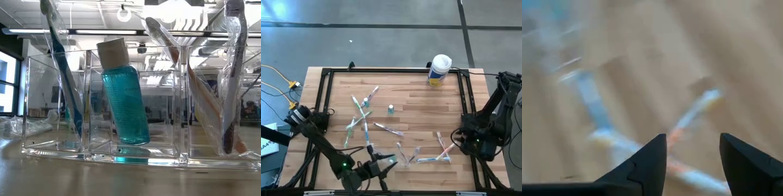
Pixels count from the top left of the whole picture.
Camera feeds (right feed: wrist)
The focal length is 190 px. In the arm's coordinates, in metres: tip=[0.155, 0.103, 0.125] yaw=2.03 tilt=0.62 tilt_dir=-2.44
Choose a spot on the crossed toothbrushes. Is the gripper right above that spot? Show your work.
Crossed toothbrushes: pixel (689, 117)
Where the gripper would land: (705, 147)
Offset right in the picture ≈ -0.020 m
Offset up in the picture ≈ 0.040 m
Picture right, in the arm's axes = (cos(yaw), sin(yaw)) = (cos(2.03), sin(2.03)) = (-0.443, 0.896)
Picture up, in the arm's axes = (-sin(yaw), cos(yaw)) = (-0.896, -0.443)
Move = offset right * picture right + offset up * picture up = -0.020 * (-0.443, 0.896) + 0.040 * (-0.896, -0.443) = (-0.027, -0.036) m
New position = tip + move = (0.155, 0.103) + (-0.027, -0.036) = (0.128, 0.067) m
Length of the move = sqrt((-0.027)^2 + (-0.036)^2) = 0.045 m
Lined up (within 0.02 m)? 0.045 >= 0.02, so no
